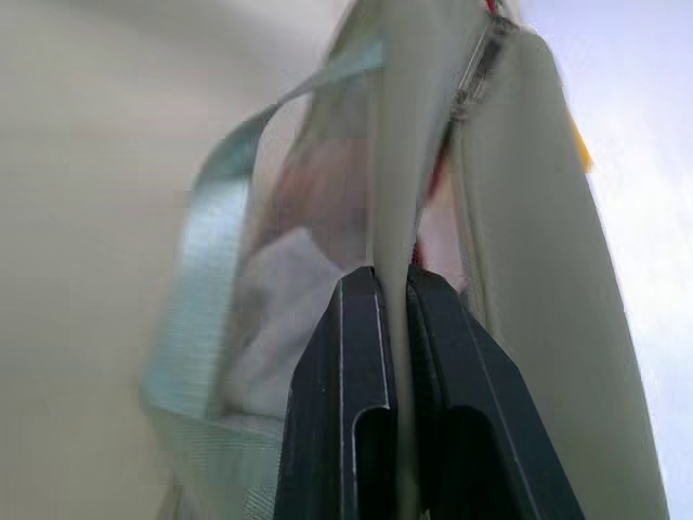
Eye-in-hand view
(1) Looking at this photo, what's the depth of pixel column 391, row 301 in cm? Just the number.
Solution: 7.6
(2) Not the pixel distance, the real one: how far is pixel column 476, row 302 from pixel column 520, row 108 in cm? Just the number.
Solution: 5.5
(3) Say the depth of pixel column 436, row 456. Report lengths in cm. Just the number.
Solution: 6.0
